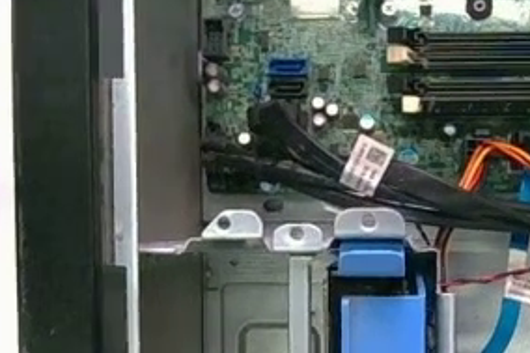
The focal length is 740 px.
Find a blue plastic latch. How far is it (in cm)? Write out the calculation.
Pixel: (383, 327)
Opposite edges: (340, 343), (426, 343)
Apparent size = 426 - 340 = 86 px
Physical size ≈ 2.2 cm
Distance = focal length * physical size / apparent size = 740 * 2.2 / 86 = 18.9 cm
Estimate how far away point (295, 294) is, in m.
0.19
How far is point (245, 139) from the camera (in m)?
0.31
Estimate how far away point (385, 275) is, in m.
0.18
